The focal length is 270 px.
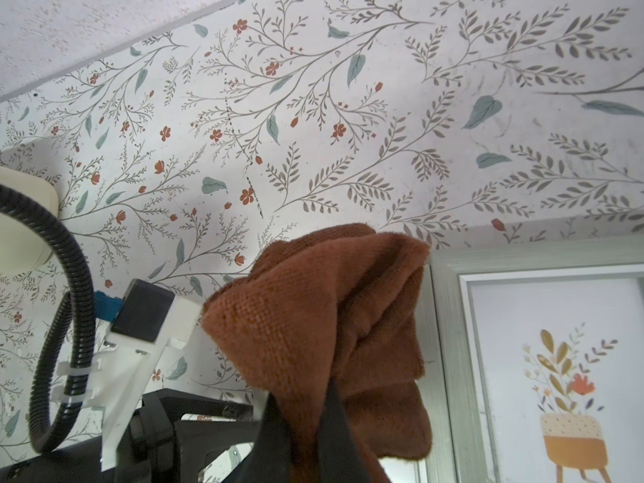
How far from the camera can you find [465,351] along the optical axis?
0.200 meters

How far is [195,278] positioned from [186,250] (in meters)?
0.031

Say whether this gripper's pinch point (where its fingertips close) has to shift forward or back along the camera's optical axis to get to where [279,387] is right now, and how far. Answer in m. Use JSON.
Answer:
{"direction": "back", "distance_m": 0.024}

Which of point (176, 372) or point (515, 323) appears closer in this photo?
point (515, 323)

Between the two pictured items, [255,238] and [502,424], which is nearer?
[502,424]

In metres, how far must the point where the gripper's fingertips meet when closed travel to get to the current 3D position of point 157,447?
0.115

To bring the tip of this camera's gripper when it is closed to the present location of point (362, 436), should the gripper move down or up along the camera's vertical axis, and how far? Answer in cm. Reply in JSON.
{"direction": "down", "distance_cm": 2.1}

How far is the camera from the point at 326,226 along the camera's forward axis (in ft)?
0.810

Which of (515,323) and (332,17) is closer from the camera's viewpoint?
(515,323)

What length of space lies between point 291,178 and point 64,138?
1.200ft

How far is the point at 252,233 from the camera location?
26.5cm

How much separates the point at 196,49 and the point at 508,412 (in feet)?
1.478

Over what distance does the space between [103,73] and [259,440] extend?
19.65 inches

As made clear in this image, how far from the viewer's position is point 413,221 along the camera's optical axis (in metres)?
0.229

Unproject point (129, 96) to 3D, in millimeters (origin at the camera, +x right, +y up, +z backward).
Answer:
(-259, 181, -339)

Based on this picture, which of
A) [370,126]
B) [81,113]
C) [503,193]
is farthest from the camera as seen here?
[81,113]

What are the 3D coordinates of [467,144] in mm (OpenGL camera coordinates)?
(117, 74, -227)

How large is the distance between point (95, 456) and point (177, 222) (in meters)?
0.204

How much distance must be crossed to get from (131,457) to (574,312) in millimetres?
278

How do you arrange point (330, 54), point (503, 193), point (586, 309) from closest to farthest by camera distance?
1. point (586, 309)
2. point (503, 193)
3. point (330, 54)

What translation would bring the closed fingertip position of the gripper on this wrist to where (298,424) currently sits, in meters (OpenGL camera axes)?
(0.000, 0.004, 0.025)

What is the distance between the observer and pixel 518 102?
0.730ft

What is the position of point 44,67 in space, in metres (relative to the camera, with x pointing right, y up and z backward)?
(-0.458, 0.268, -0.406)

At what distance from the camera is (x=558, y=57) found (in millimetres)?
220

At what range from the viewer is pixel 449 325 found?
204mm

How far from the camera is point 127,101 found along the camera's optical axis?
0.338 metres

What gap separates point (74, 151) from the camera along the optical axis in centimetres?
35.1
